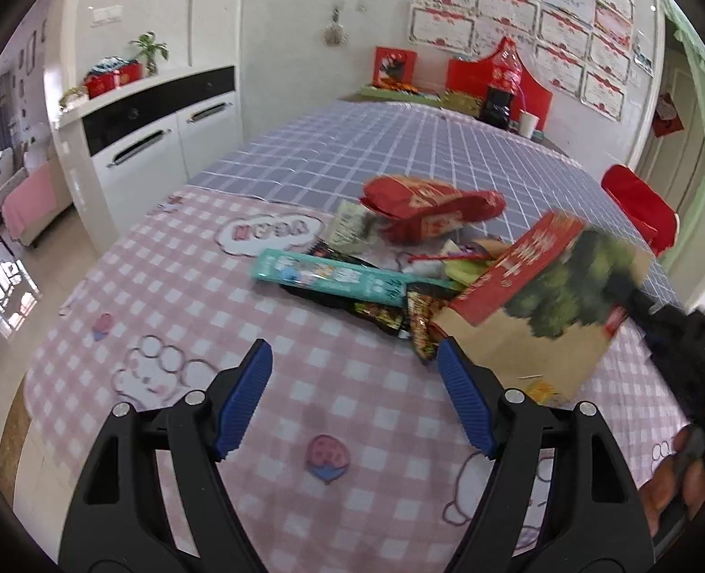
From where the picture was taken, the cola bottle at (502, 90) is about 630 millimeters away.
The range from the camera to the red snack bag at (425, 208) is 192 millimeters.
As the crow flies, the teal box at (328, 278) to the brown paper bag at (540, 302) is 132 millimeters.
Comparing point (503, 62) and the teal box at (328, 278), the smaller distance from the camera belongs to the teal box at (328, 278).
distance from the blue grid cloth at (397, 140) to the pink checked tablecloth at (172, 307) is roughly 441 millimeters
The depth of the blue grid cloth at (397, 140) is 443 millimeters.
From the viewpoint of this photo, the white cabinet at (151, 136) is 724 millimeters away.
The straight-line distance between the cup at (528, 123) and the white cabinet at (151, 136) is 1365 millimeters.
